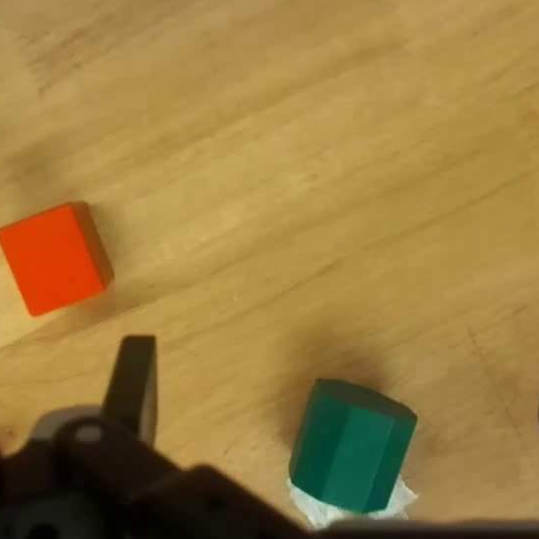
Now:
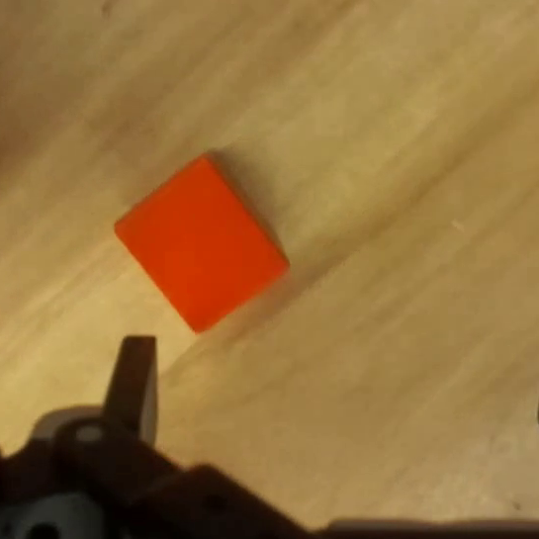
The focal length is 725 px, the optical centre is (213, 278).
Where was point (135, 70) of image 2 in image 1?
[48, 135]
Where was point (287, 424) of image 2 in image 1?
hidden
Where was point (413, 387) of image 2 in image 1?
[180, 403]
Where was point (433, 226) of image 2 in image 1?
[219, 296]
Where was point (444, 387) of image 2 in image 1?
[200, 409]
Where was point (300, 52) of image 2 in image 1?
[160, 156]
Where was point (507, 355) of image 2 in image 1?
[248, 398]
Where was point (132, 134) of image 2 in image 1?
[33, 176]
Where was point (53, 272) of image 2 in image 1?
out of view
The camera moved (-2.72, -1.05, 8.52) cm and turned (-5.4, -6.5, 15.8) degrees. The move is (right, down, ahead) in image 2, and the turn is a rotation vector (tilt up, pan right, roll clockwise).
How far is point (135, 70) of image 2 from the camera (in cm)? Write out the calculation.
In image 1: (48, 135)
Lens distortion: small
Corrected for the turn = (48, 135) rotated by (5.4, 6.5, -15.8) degrees = (88, 107)
Disparity in x = 88 - 135 = -47 px
Pixels from centre = 88 - 213 = -125 px
Depth = (focal length · move right - pixels from centre · move ahead) / disparity = (725 · (-2.72) - (-125) · 8.52) / (-47) = (-1972 - (-1065)) / (-47) = -907 / (-47) = 19.3 cm
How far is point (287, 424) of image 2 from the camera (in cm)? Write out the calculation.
In image 1: hidden, so can't triangulate
Depth ≈ 20.9 cm
